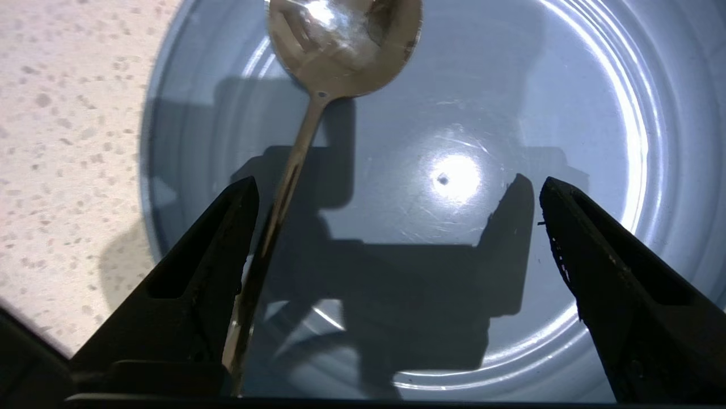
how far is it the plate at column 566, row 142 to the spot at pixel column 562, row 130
0.2 inches.
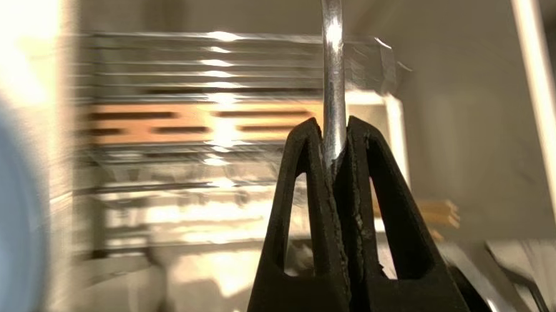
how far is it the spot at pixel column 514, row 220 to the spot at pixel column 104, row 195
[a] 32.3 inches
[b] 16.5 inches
b
